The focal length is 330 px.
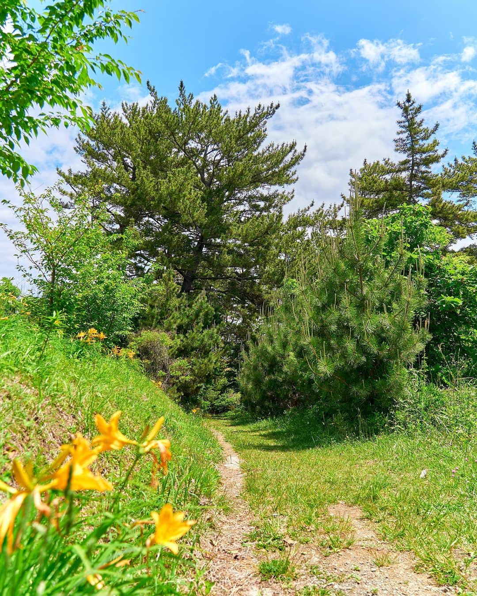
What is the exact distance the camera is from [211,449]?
599cm

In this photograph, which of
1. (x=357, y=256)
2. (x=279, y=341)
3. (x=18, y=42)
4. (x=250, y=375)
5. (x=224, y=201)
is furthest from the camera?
(x=224, y=201)

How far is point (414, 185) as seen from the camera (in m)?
21.0

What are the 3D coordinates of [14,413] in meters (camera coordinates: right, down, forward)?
(-1.48, 0.76, 2.18)

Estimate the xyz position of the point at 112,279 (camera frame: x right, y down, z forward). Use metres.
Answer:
(-2.94, -0.43, 7.65)

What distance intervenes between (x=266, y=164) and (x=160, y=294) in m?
9.49

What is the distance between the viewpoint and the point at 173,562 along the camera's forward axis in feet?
5.65

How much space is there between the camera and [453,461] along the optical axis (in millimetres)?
4449

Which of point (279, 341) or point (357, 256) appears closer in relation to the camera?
point (357, 256)

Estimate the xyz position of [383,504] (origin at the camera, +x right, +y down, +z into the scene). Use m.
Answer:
(1.47, 2.09, 3.33)

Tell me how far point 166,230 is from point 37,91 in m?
12.2

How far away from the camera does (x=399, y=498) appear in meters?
3.42

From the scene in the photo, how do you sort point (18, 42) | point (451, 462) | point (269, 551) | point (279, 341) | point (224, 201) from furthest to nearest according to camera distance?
point (224, 201) > point (279, 341) > point (451, 462) > point (18, 42) > point (269, 551)

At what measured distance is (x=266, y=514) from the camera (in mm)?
3234

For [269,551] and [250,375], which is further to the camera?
[250,375]

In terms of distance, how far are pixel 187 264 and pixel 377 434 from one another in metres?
12.3

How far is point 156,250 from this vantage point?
628 inches

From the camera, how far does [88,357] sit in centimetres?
462

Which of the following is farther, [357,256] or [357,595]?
[357,256]

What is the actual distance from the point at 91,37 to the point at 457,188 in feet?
76.4

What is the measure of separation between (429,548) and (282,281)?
15.5 m

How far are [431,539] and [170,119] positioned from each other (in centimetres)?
1765

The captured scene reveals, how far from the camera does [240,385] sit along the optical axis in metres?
15.8
